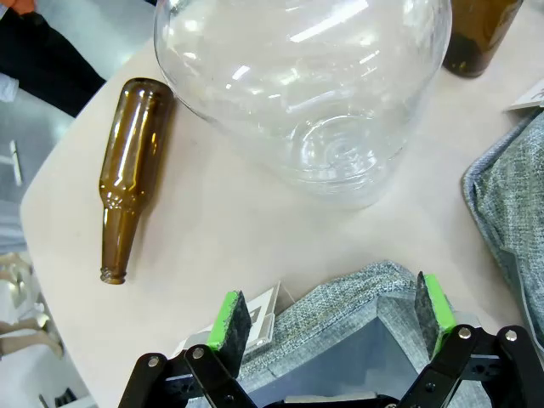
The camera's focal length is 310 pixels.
The z-distance from the camera to the spot at 354,337 is 21.8 cm.
The photo places the spot at 498,19 at a depth of 13.4 cm.
From the viewpoint of this photo, the spot at 453,262 is 20.9 cm away.
Along the optical axis, the spot at 136,326 lies beyond the spot at 467,115 by 7.3 cm.
Straight-line distance, the spot at 354,337 to the spot at 453,262: 9.7 cm.
The estimated depth of the spot at 518,103 from the camera is 19.0 cm.
Measured from the camera, the spot at 478,203 is 19.7 cm away.
